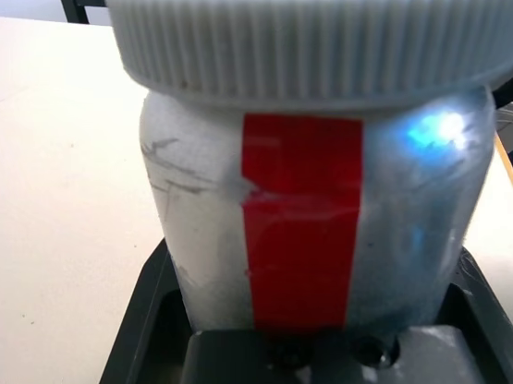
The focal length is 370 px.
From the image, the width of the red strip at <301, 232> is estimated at 1.7cm.
